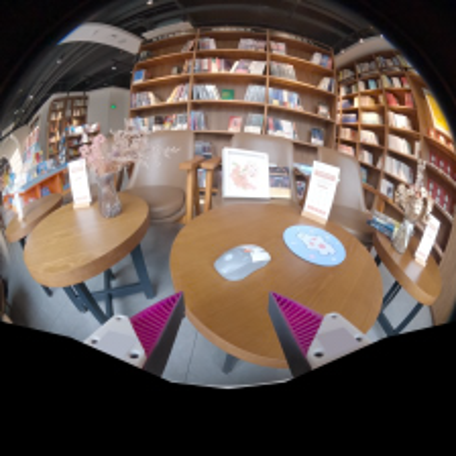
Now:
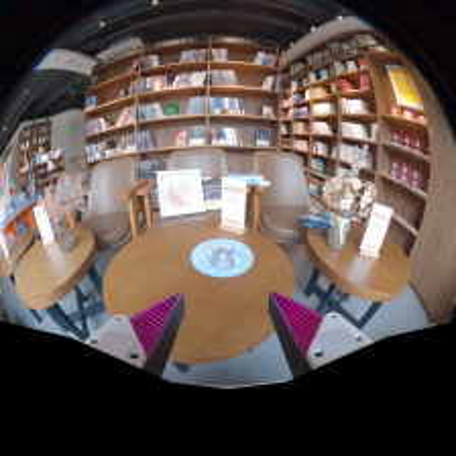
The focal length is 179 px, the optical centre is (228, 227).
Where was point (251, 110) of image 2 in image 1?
[307, 108]
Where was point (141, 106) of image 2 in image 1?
[196, 86]
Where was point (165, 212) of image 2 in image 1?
[229, 192]
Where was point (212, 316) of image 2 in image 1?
[327, 307]
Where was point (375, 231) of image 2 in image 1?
[427, 240]
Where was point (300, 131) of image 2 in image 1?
[347, 137]
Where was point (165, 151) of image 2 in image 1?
[219, 134]
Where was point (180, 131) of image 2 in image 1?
[235, 117]
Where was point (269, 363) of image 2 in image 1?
hidden
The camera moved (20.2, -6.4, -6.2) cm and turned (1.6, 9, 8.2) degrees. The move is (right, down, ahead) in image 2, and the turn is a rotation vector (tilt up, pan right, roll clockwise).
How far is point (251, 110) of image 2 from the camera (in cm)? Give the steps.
Same point in image 1: (307, 108)
Lens distortion: too large to triangulate
Depth ≈ 196.8 cm
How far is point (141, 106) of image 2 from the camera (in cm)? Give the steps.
Same point in image 1: (196, 86)
Lens distortion: too large to triangulate
Depth ≈ 153.7 cm
